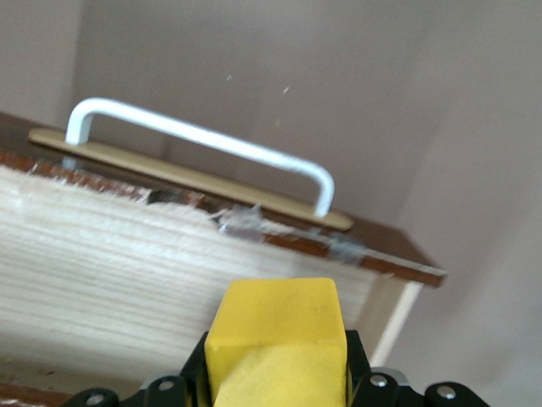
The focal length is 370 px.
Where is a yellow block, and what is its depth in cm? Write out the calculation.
Pixel: (276, 341)
Opposite edges: (206, 359), (345, 359)
Size in pixels = 345 − 206 = 139 px
Real size ≈ 4.8 cm
Distance from the camera = focal length × real size ÷ size in pixels = 370 × 4.8 ÷ 139 = 12.8 cm
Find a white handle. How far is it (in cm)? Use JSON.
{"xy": [80, 118], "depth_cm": 21.1}
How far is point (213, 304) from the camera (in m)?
0.29
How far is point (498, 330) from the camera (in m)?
0.49
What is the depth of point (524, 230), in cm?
43.5
